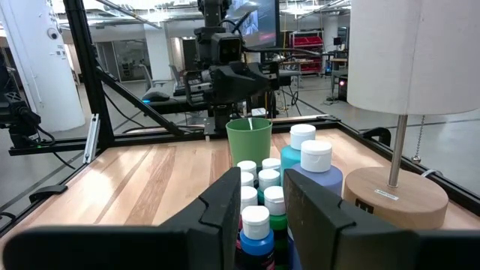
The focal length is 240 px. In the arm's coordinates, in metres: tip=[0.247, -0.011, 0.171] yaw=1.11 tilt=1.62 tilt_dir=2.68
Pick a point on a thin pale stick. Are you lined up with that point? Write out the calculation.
Thin pale stick: at (250, 123)
Going straight down, the gripper lands: below the picture
Gap right in the picture ≈ 0.002 m
Gap up in the picture ≈ 0.369 m
Picture right, in the arm's axes = (cos(yaw), sin(yaw)) = (cos(1.11), sin(1.11)) = (0.445, 0.896)
Picture up, in the arm's axes = (-sin(yaw), cos(yaw)) = (-0.896, 0.445)
Move = gap right * picture right + gap up * picture up = 0.002 * (0.445, 0.896) + 0.369 * (-0.896, 0.445) = (-0.330, 0.166) m
Target = tip + move = (0.247, -0.011) + (-0.330, 0.166) = (-0.083, 0.155) m
Distance to move = sqrt((-0.330)^2 + 0.166^2) = 0.369 m
Lined up (within 0.02 m)? 0.369 >= 0.02, so no
